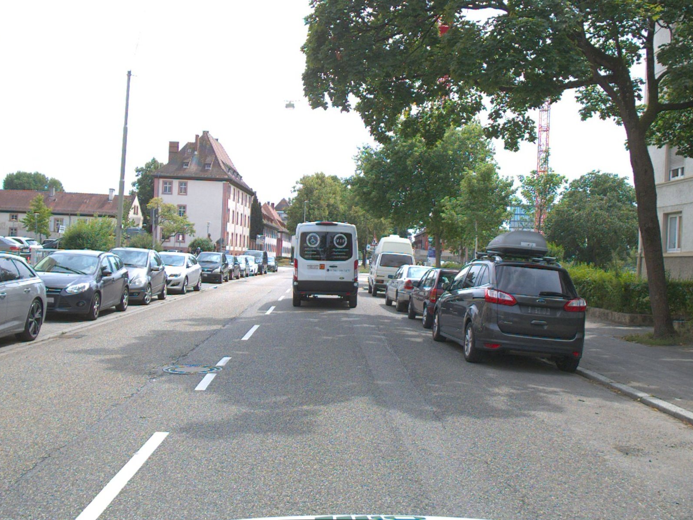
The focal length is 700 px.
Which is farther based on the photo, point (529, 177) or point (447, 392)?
point (529, 177)

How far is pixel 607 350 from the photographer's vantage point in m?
13.6

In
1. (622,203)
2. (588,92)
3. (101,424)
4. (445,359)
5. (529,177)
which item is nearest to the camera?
(101,424)

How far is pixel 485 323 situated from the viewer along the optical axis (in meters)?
10.9

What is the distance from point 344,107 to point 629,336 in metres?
8.25

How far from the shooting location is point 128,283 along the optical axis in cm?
1819

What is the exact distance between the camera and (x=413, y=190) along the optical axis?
41.9 metres

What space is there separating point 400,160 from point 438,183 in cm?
280

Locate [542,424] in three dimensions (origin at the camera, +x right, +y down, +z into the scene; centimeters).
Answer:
(190, 152, 684)

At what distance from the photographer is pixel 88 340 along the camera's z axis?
12.3 metres

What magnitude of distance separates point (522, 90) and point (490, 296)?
347 centimetres

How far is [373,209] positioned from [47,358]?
34120mm

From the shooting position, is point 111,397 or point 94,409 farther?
point 111,397

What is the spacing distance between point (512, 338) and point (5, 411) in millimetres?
7050

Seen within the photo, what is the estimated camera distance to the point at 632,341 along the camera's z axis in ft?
49.7

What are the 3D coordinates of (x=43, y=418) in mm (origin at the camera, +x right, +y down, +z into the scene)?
(-2783, 1386, 6385)

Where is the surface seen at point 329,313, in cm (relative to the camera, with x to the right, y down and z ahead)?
(-46, 140, 1930)

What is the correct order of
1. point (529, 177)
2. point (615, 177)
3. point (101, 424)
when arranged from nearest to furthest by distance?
point (101, 424) < point (529, 177) < point (615, 177)

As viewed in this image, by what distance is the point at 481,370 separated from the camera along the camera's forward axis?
10.3 meters

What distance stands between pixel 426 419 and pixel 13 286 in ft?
24.7

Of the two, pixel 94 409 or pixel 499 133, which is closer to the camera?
pixel 94 409

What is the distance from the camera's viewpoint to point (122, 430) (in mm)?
6078

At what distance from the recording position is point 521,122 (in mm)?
19650
